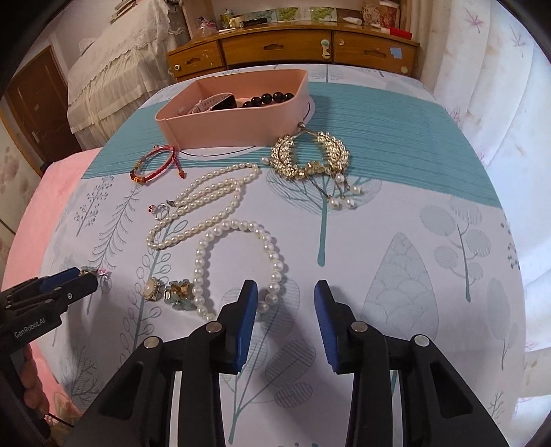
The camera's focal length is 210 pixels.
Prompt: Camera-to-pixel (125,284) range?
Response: Maybe 5.7 in.

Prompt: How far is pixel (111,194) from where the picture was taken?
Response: Maybe 8.2 in.

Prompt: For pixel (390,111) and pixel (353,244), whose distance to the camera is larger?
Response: Pixel (390,111), it's more distant.

